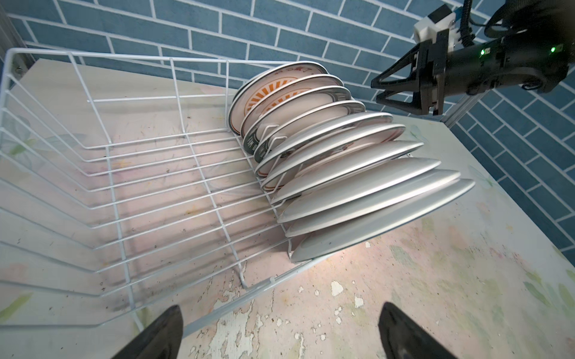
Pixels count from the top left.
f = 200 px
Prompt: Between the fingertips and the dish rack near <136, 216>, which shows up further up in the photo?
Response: The dish rack near <136, 216>.

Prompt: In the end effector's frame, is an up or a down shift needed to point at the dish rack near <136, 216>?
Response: Down.

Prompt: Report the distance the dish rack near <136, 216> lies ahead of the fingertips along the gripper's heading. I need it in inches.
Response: 7 inches.

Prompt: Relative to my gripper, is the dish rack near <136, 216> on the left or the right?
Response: Left.

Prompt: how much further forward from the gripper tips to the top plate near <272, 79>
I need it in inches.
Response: 10 inches.

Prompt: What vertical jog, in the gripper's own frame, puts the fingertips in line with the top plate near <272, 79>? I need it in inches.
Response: 4 inches up.

